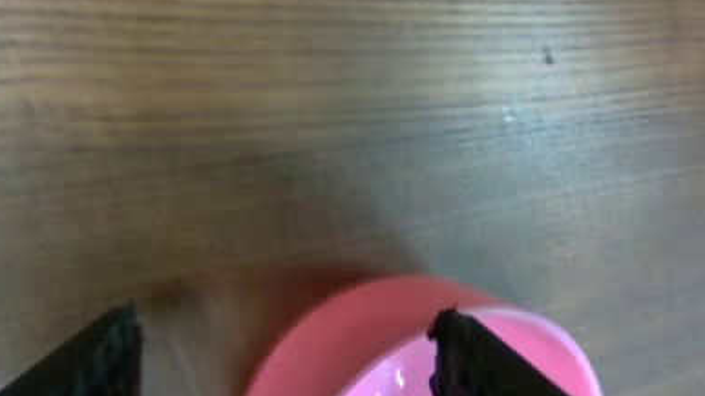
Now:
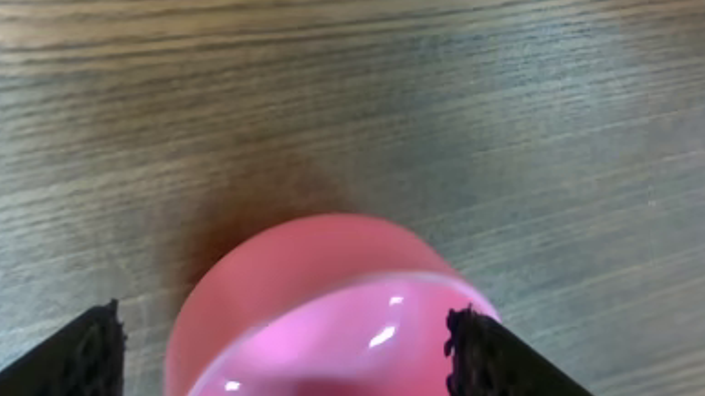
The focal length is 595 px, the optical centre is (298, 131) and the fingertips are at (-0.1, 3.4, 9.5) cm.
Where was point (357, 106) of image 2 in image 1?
[446, 194]
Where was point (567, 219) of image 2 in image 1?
[636, 318]
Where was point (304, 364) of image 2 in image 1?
out of view
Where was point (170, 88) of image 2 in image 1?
[261, 168]
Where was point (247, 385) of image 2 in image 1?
out of view
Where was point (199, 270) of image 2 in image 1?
[258, 356]
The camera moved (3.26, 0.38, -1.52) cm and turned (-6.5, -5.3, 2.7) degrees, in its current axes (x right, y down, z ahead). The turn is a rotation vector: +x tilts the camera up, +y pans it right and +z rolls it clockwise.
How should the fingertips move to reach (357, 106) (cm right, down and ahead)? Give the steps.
Same point in image 1: (446, 194)
Lens distortion: small
With the camera's turn undone = (446, 194) rotated by (6.5, 5.3, -2.7) degrees = (506, 119)
Shift in x = 506 - 357 = 149 px
Pixels from centre = 506 - 298 = 208 px
Depth = (focal length * move right - pixels from centre * move ahead) / shift = (595 * 3.26 - 208 * (-1.52)) / 149 = (1939.7 - (-316.16)) / 149 = 2255.86 / 149 = 15.1 cm
Right of the camera = (x - centre x) * depth / focal length = (357 - 298) * 15.1 / 595 = 1.5 cm
Down from the camera = (y - centre y) * depth / focal length = (106 - 131) * 15.1 / 595 = -0.6 cm
Offset = (right, down, depth) - fingertips = (1.5, -0.6, 15.1) - (-0.1, 3.4, 9.5) = (1.6, -4.0, 5.6) cm
Between the fingers? no
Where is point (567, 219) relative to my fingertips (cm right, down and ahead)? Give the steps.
Same point in image 1: (636, 318)
Lens distortion: small
With the camera's turn undone = (636, 318) rotated by (6.5, 5.3, -2.7) degrees = (709, 237)
Shift in x = 709 - 567 = 142 px
Pixels from centre = 709 - 298 = 411 px
Depth = (focal length * move right - pixels from centre * move ahead) / shift = (595 * 3.26 - 411 * (-1.52)) / 142 = (1939.7 - (-624.72)) / 142 = 2564.42 / 142 = 18.1 cm
Right of the camera = (x - centre x) * depth / focal length = (567 - 298) * 18.1 / 595 = 8.2 cm
Down from the camera = (y - centre y) * depth / focal length = (219 - 131) * 18.1 / 595 = 2.7 cm
Offset = (right, down, depth) - fingertips = (8.2, 2.7, 18.1) - (-0.1, 3.4, 9.5) = (8.3, -0.7, 8.6) cm
Between the fingers? no
